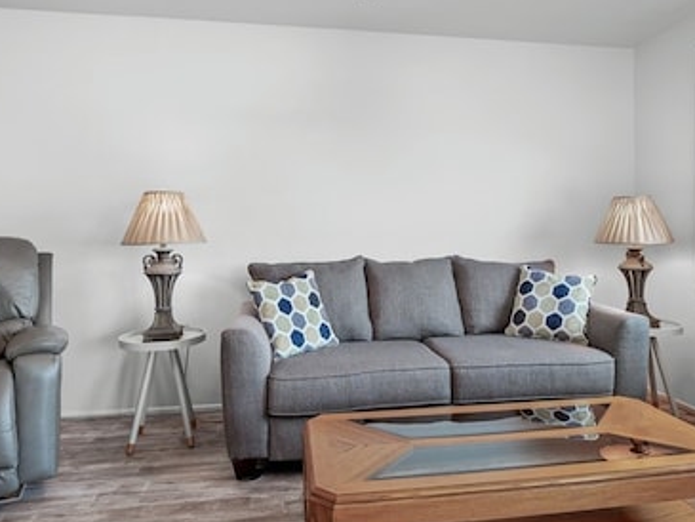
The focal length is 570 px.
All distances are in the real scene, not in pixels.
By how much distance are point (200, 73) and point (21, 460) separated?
239cm

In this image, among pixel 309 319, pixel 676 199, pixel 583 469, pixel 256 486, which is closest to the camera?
pixel 583 469

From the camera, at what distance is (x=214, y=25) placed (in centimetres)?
359

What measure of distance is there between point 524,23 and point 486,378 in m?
2.30

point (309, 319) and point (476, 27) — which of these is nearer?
point (309, 319)

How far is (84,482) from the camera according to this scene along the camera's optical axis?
2.53m

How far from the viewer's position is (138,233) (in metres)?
2.98

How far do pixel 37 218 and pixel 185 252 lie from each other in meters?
0.87

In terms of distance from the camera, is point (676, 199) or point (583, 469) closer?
point (583, 469)

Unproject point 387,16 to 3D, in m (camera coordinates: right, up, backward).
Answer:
(0.25, 1.48, -3.47)

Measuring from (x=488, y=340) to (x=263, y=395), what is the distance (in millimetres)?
1227

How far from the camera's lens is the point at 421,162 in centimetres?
381

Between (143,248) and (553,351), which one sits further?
(143,248)

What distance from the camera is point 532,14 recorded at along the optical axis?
3.42 metres

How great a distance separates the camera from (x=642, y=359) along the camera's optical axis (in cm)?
272

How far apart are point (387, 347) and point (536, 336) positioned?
2.76 feet

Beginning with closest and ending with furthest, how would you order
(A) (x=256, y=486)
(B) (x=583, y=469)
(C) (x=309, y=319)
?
(B) (x=583, y=469) → (A) (x=256, y=486) → (C) (x=309, y=319)

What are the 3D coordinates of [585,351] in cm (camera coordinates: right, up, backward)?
(117, -45, -273)

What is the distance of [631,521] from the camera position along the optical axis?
1801mm

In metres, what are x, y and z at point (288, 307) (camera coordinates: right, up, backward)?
(-0.30, -0.24, -2.91)

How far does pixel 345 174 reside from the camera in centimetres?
373

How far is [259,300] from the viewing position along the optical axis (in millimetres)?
2912

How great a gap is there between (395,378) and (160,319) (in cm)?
137
